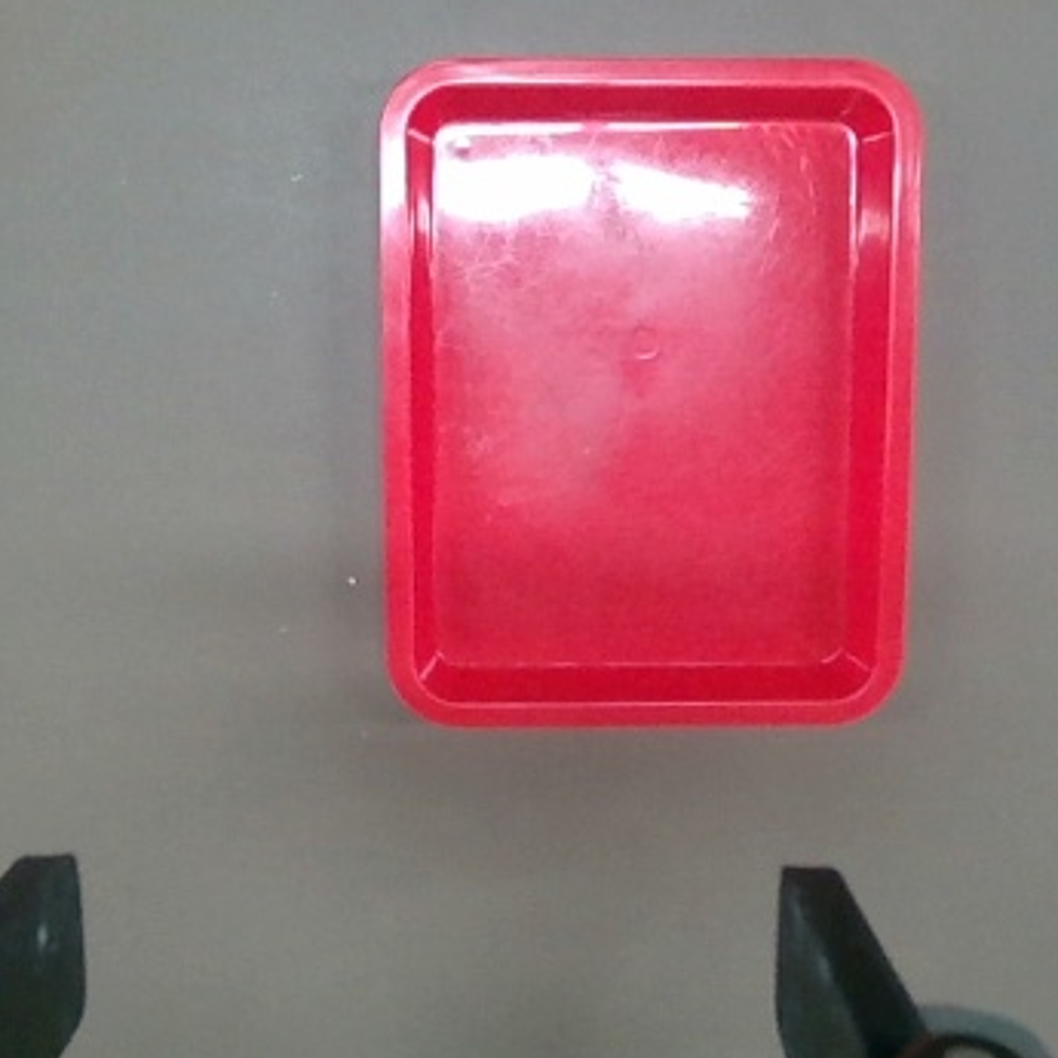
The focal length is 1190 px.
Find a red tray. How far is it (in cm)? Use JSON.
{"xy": [648, 394], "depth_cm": 61.9}
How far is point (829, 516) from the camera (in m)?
0.627
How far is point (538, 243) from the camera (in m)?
0.610
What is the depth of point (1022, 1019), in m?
0.662
